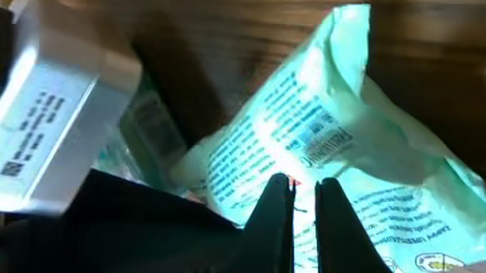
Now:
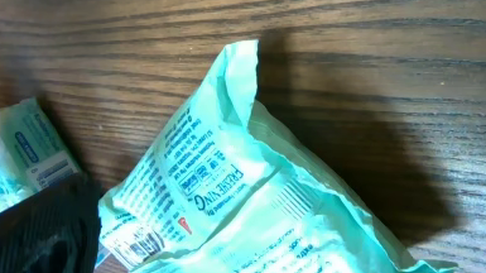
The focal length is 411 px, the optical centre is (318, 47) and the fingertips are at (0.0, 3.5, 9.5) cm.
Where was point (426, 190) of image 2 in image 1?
out of view
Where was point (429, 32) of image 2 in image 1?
out of view
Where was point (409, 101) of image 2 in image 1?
out of view
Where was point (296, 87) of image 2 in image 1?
[401, 37]
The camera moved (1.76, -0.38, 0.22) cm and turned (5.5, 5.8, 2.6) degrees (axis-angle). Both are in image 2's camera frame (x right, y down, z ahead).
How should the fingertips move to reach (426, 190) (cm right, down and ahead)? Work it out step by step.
In image 1: out of view, so can't triangulate
Estimated depth ≈ 10.8 cm
Right of the camera = (x - centre x) * depth / focal length = (426 - 318) * 10.8 / 411 = 2.8 cm
Down from the camera = (y - centre y) * depth / focal length = (190 - 47) * 10.8 / 411 = 3.8 cm
From the fingertips = (right, down, depth) - fingertips = (2.8, 3.8, 10.8) - (0.0, 3.5, 9.5) = (2.8, 0.3, 1.3) cm
Would closing now pinch that exact spot? maybe
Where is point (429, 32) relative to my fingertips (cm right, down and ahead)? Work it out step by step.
In image 1: out of view, so can't triangulate
Estimated depth ≈ 9.5 cm
Right of the camera = (x - centre x) * depth / focal length = (429 - 318) * 9.5 / 411 = 2.6 cm
Down from the camera = (y - centre y) * depth / focal length = (32 - 47) * 9.5 / 411 = -0.3 cm
From the fingertips = (right, down, depth) - fingertips = (2.6, -0.3, 9.5) - (0.0, 3.5, 9.5) = (2.6, -3.8, 0.0) cm
Would closing now pinch that exact spot? no
